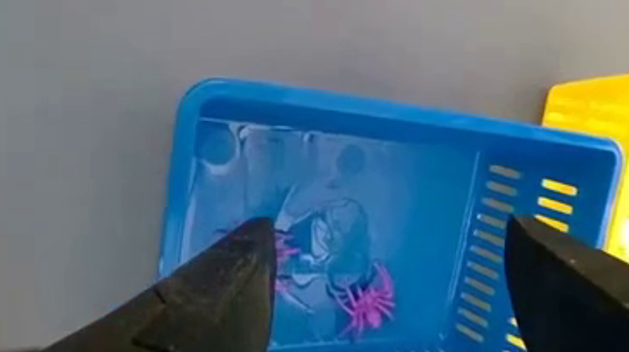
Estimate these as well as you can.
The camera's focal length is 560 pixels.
[request] which way vertically in the image should the gripper go to back away from the small purple plastic spider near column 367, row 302, down or up?
[reply] up
[request] If the goal is to move the gripper toward the blue basket near column 391, row 183, is the correct sideways direction left or right?
[reply] right
[request] Up or down in the image: which way must the blue basket near column 391, row 183 move to reach the small purple plastic spider?
[reply] down
[request] Would the fingertips overshoot the small purple plastic spider if the gripper advanced 4 cm? True or false?
[reply] false
